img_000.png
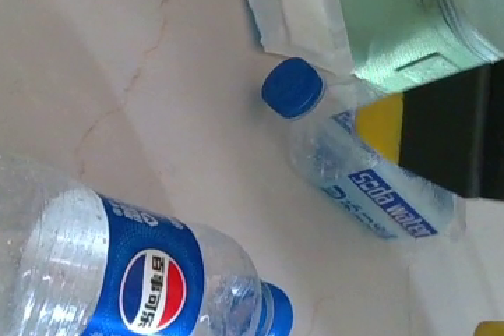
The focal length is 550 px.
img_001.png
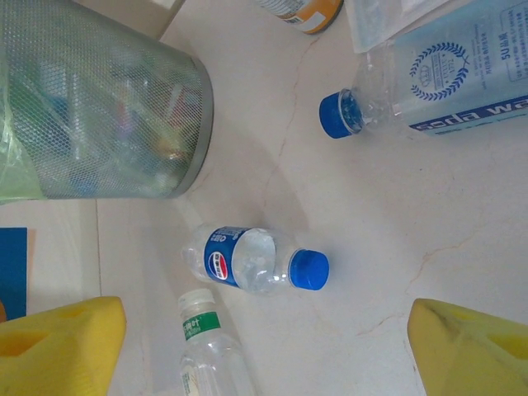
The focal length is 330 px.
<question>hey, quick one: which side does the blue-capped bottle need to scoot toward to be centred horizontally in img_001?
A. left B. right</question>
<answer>A. left</answer>
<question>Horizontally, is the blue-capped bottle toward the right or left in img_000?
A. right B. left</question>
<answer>B. left</answer>
